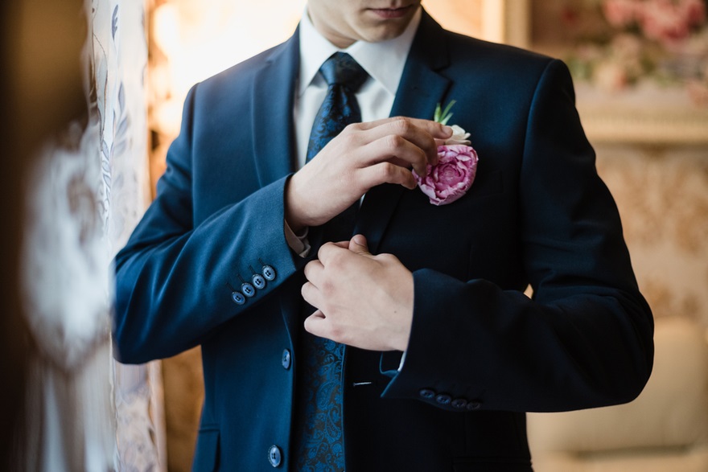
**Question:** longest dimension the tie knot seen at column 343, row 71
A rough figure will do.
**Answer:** 5 centimeters

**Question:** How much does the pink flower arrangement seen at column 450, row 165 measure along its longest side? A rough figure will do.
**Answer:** 11 centimeters

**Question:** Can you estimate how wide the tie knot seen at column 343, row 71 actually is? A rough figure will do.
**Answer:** 3 centimeters

